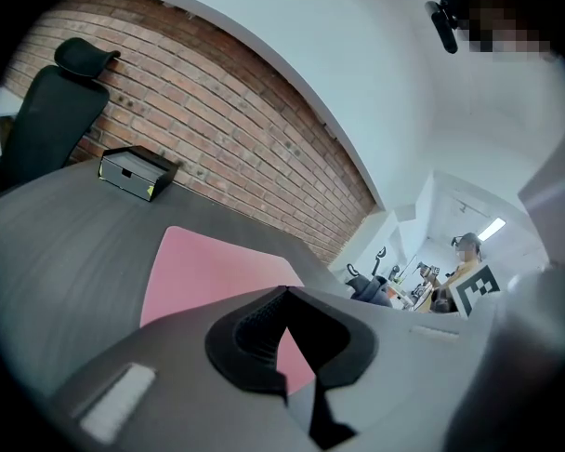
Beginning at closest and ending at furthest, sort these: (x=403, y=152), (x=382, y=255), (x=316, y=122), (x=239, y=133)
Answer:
(x=239, y=133) → (x=316, y=122) → (x=403, y=152) → (x=382, y=255)

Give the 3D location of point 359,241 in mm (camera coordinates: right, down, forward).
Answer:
(767, 158, 1294)

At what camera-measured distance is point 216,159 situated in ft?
1.811

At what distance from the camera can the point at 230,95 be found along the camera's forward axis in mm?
433

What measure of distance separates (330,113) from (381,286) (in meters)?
0.706

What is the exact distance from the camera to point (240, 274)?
0.339 meters

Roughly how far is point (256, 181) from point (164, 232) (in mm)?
493

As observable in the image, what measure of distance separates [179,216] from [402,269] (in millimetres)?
4826

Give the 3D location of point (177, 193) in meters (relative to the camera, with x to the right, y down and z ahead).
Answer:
(-0.405, -0.121, 0.463)

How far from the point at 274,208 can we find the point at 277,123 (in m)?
0.453

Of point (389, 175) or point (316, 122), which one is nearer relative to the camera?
point (316, 122)

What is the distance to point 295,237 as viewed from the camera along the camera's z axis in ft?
3.171

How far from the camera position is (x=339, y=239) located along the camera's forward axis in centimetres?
126.6

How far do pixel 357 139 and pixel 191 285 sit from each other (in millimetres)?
924

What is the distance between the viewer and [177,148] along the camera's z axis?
457 millimetres

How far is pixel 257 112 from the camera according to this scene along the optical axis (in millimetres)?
513

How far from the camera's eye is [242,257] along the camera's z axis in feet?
1.340

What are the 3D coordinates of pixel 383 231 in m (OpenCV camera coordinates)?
(1.019, 0.059, 1.233)

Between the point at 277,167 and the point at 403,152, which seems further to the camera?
the point at 403,152

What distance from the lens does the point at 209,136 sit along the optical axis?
490 mm

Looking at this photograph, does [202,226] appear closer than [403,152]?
Yes

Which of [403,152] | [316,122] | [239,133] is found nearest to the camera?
[239,133]

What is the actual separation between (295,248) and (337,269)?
2.677 ft
